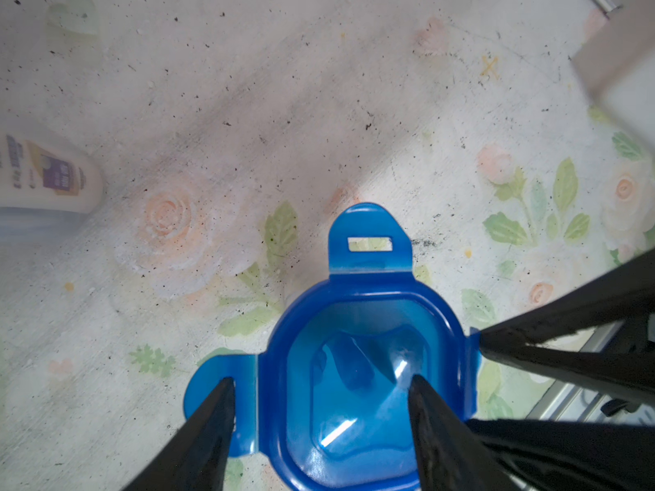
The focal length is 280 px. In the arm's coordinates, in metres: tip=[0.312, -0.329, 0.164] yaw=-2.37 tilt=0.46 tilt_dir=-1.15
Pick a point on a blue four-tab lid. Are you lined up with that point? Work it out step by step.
Blue four-tab lid: at (366, 373)
Going straight down, the gripper lands at: (324, 386)
Error right in the image ~ 0.016 m
Error up in the image ~ 0.003 m
Image right, in the arm's axes = (cos(yaw), sin(yaw)) = (cos(-2.37), sin(-2.37)) = (-0.717, -0.697)
Image up, in the arm's axes = (-sin(yaw), cos(yaw)) = (0.697, -0.717)
Move = error right * image right + error up * image up = 0.016 * (-0.717, -0.697) + 0.003 * (0.697, -0.717) = (-0.009, -0.013) m
Target = tip + move = (0.312, -0.329) + (-0.009, -0.013) = (0.303, -0.342) m
Distance to move = sqrt((-0.009)**2 + (-0.013)**2) = 0.016 m
Lined up (within 0.02 m)? 0.016 < 0.02, so yes
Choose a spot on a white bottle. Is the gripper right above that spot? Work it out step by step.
White bottle: at (22, 169)
Going straight down, the gripper lands at: (324, 386)
Error right in the image ~ -0.149 m
Error up in the image ~ 0.084 m
Image right, in the arm's axes = (cos(yaw), sin(yaw)) = (cos(-2.37), sin(-2.37)) = (-0.717, -0.697)
Image up, in the arm's axes = (-sin(yaw), cos(yaw)) = (0.697, -0.717)
Move = error right * image right + error up * image up = -0.149 * (-0.717, -0.697) + 0.084 * (0.697, -0.717) = (0.165, 0.044) m
Target = tip + move = (0.312, -0.329) + (0.165, 0.044) = (0.477, -0.285) m
Distance to move = sqrt(0.165**2 + 0.044**2) = 0.171 m
Lined up (within 0.02 m)? 0.171 >= 0.02, so no
